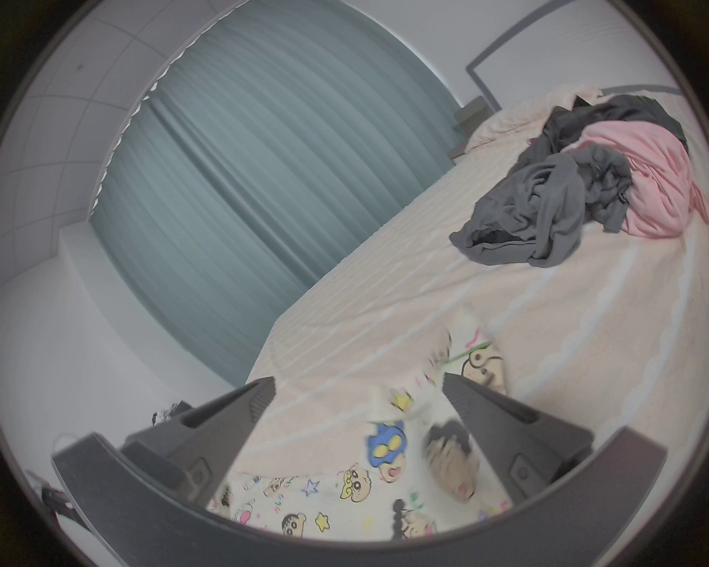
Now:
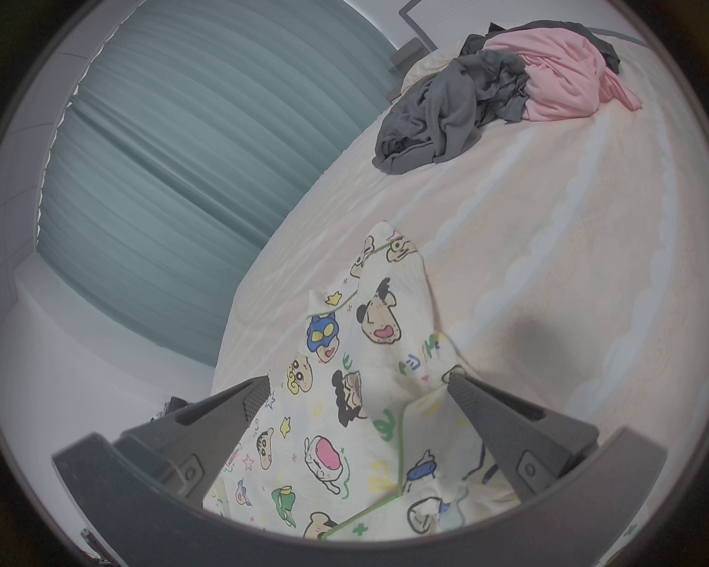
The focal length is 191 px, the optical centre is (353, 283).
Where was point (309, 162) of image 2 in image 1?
[368, 212]
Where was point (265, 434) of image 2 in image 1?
[295, 517]
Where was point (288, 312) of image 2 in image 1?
[342, 392]
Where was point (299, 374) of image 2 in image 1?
[357, 484]
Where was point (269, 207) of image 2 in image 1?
[324, 249]
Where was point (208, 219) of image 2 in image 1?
[261, 246]
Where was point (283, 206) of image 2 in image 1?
[336, 250]
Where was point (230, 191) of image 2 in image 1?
[288, 225]
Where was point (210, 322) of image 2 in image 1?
[240, 342]
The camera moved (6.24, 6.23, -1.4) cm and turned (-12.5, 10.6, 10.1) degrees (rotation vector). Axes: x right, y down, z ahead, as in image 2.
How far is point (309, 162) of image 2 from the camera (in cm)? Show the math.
Same point in image 1: (368, 212)
Lens distortion: too large to triangulate
Depth by eye: about 112.0 cm
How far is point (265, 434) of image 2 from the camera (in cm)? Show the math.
Same point in image 1: (295, 517)
Lens distortion: too large to triangulate
Depth by eye: about 18.7 cm
